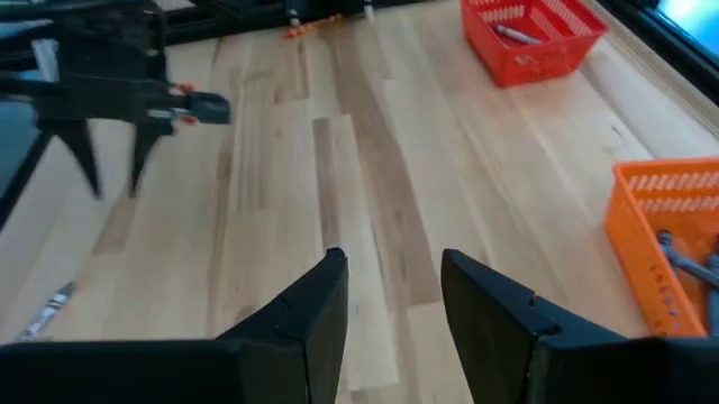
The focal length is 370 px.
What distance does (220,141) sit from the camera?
0.403 metres

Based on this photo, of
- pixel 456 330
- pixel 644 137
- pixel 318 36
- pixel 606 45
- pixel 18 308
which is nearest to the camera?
pixel 456 330

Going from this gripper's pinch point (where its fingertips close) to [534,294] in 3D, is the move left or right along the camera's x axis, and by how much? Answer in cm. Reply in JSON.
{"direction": "right", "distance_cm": 2.4}

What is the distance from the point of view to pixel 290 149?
0.385 metres

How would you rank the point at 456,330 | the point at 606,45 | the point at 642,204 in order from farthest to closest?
the point at 606,45 → the point at 642,204 → the point at 456,330

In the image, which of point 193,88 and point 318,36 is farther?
point 318,36

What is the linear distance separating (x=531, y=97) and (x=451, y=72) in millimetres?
98

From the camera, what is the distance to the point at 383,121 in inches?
15.59

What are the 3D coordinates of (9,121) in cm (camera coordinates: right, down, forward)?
(-45.6, -10.2, 46.0)

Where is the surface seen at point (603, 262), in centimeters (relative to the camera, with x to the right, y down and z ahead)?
(18.3, 4.7, 27.9)

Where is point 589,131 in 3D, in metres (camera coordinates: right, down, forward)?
(0.221, -0.069, 0.359)

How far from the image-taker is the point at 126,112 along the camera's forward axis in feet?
0.830

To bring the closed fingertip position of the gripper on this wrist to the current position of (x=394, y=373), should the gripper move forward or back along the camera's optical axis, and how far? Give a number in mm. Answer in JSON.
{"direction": "forward", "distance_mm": 138}

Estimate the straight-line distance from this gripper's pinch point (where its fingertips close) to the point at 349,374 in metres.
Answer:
0.174

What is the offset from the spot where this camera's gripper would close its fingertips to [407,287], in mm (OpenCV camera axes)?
(21, 49, 174)

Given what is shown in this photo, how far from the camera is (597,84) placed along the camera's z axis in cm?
39.9

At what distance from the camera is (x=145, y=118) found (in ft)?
0.872

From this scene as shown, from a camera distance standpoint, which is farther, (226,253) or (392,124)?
(392,124)

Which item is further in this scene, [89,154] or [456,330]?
[89,154]

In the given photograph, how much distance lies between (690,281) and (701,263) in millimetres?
21

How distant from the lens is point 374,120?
1.307ft

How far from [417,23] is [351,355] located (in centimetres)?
44.6

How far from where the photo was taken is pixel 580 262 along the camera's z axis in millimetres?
281

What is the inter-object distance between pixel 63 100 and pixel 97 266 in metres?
0.151

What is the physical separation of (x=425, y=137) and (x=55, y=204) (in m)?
0.387

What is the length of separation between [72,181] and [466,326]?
0.458 m

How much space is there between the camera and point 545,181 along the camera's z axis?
329 millimetres
